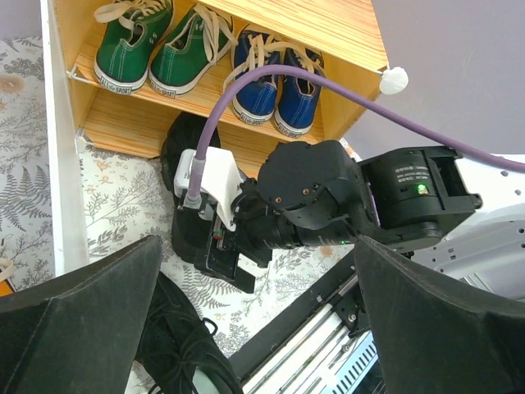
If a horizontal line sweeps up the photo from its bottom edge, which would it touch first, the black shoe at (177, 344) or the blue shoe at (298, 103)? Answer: the black shoe
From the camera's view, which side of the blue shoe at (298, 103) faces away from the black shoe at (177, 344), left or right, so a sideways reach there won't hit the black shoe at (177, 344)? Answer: right
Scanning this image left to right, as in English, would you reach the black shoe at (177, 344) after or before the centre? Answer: before
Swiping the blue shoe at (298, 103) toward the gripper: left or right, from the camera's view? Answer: left
